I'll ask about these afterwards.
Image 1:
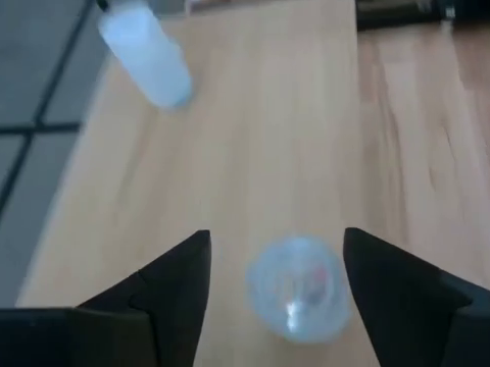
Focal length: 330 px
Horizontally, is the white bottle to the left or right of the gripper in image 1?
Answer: left
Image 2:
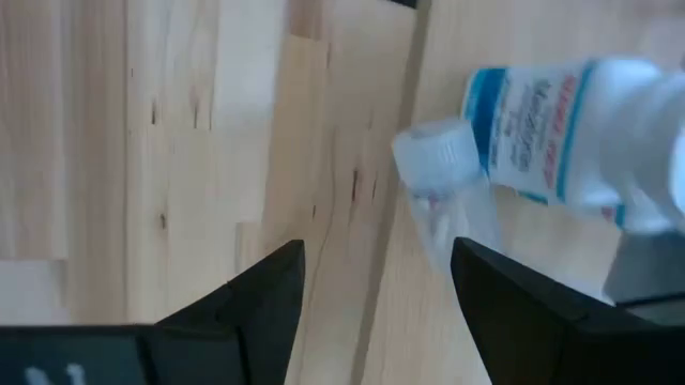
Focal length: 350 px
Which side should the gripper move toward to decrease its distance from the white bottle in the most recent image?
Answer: right
